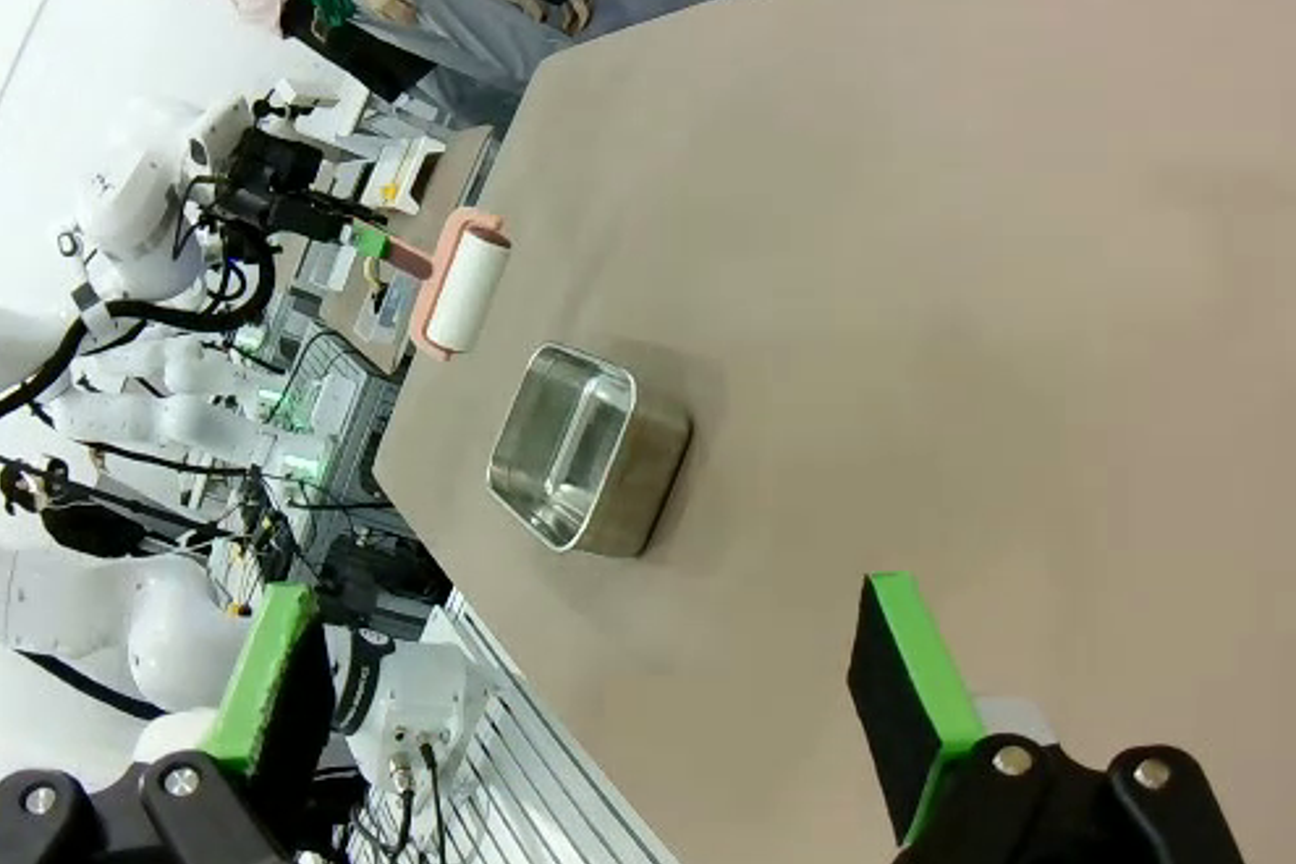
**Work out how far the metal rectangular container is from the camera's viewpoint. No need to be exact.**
738 millimetres

